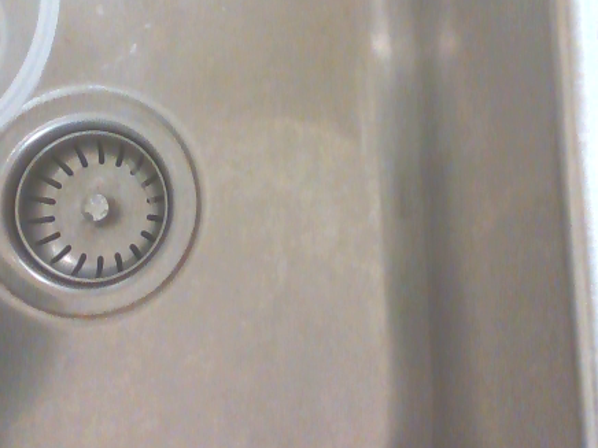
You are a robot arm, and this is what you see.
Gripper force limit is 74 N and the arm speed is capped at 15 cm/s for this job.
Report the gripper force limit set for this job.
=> The gripper force limit is 74 N.
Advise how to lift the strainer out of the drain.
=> Grip the small knob at its centre and pull it straight up gently.
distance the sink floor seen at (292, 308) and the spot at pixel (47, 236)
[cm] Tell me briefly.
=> Roughly 12.3 centimeters in a straight line.
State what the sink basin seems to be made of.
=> The sink basin seems to be made of stainless steel.
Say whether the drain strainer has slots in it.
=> Yes, it has slots.
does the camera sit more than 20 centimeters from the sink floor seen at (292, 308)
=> Yes.
